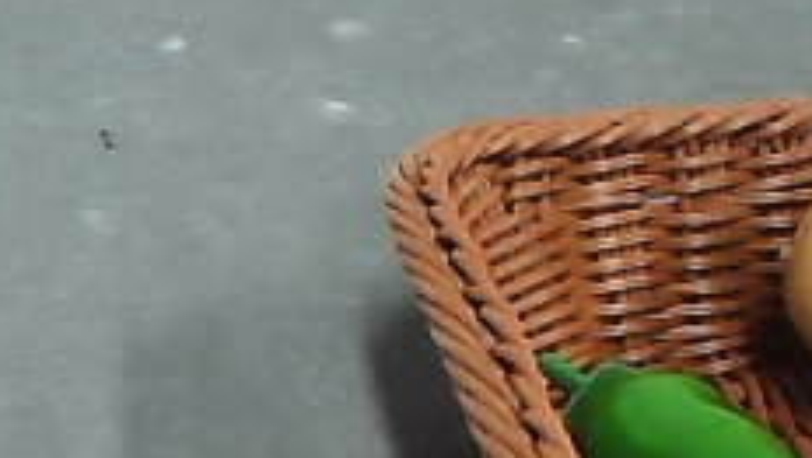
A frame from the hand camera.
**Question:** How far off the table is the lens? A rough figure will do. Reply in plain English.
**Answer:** The camera is at 209 mm.

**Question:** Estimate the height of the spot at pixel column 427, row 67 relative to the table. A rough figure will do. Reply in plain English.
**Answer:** It's 0 mm up.

